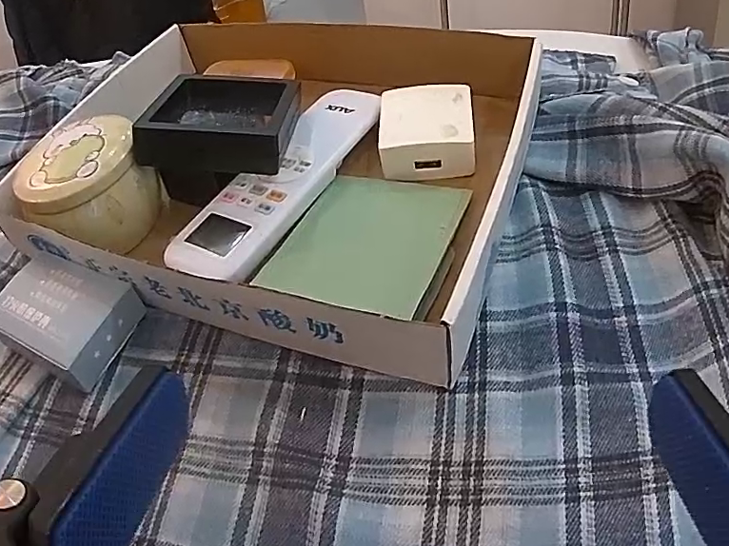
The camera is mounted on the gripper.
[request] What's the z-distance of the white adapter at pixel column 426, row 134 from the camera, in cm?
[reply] Approximately 26.8 cm.
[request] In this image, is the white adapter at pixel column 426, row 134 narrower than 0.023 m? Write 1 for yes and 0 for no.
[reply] 0
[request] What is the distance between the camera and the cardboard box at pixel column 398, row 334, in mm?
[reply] Roughly 177 mm.
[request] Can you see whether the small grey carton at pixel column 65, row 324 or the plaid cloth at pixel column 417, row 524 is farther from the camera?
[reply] the small grey carton
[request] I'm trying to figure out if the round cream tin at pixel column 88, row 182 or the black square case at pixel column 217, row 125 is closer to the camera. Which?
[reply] The round cream tin.
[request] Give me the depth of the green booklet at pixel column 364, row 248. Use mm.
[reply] I'd say 239 mm.
